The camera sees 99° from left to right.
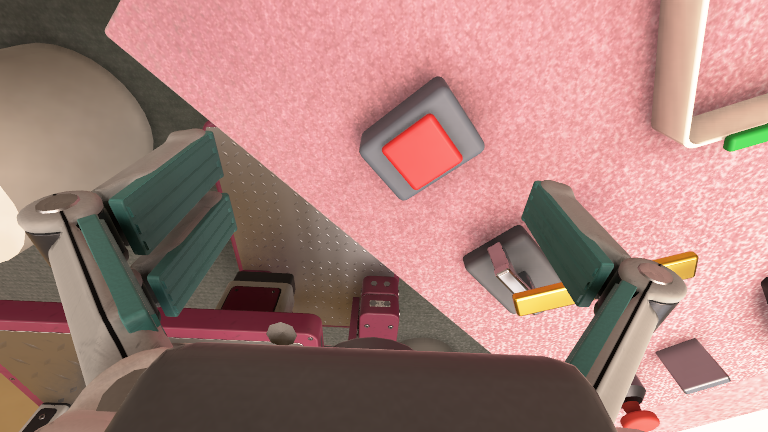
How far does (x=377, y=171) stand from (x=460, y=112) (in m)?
0.07

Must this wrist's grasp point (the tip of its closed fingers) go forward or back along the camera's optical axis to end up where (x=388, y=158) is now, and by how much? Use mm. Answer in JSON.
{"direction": "forward", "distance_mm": 108}

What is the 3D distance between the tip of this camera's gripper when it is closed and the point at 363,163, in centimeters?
16.1

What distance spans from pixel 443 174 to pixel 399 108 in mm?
61

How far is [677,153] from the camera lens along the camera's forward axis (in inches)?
11.00

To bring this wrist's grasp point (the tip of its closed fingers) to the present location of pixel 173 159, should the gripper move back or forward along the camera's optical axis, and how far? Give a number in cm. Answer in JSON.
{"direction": "back", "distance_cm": 3.4}

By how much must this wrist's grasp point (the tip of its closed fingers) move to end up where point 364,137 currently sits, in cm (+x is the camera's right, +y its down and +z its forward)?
(-1.3, -5.2, 12.5)

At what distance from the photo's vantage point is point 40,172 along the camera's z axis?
73.4 centimetres

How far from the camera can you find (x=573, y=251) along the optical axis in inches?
3.98

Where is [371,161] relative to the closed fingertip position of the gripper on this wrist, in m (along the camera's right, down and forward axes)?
(-0.007, -0.032, 0.117)

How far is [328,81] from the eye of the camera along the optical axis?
24.9cm

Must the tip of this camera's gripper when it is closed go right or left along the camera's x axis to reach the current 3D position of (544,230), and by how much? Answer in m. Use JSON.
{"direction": "right", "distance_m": 0.060}

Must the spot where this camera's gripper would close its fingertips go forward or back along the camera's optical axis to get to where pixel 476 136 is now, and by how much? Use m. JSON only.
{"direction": "forward", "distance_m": 0.107}

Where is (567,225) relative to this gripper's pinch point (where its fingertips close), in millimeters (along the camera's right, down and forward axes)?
(61, 13, -27)

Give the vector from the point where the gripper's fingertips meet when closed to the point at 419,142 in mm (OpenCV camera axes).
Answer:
(27, -42, 100)

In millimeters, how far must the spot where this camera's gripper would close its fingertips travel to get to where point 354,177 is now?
167

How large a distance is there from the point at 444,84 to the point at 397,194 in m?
0.09

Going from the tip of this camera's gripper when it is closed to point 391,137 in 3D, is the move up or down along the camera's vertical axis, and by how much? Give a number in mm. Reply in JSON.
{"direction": "up", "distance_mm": 47}

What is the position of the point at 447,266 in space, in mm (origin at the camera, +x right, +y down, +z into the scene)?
(69, 55, 358)

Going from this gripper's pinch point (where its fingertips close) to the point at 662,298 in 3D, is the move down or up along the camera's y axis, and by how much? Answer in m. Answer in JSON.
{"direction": "down", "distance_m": 0.030}
